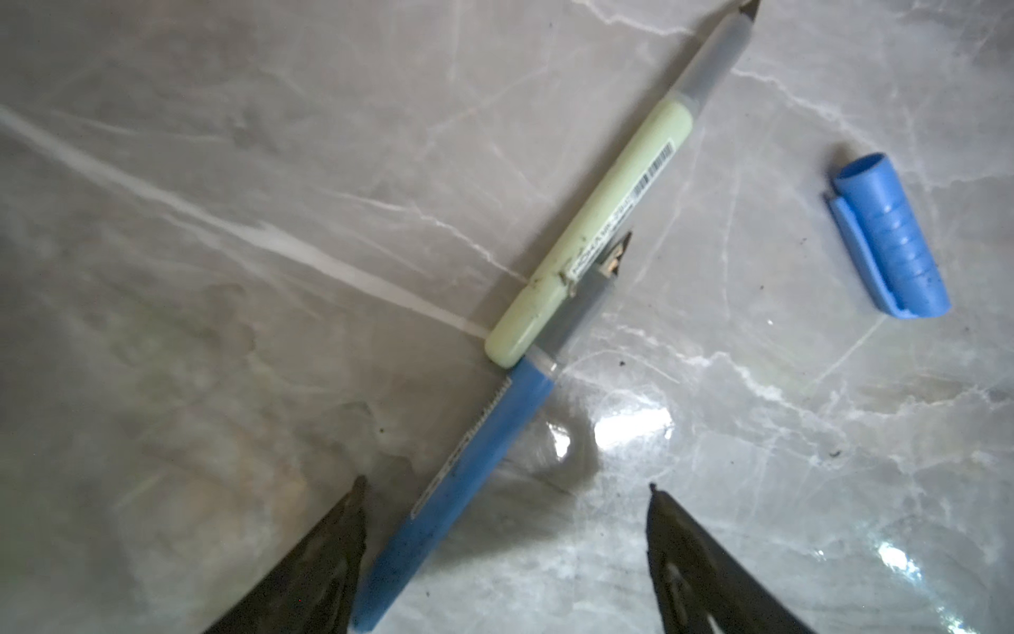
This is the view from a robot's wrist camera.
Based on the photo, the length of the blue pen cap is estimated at 56 millimeters.
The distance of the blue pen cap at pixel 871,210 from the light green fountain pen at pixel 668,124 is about 76 millimeters.
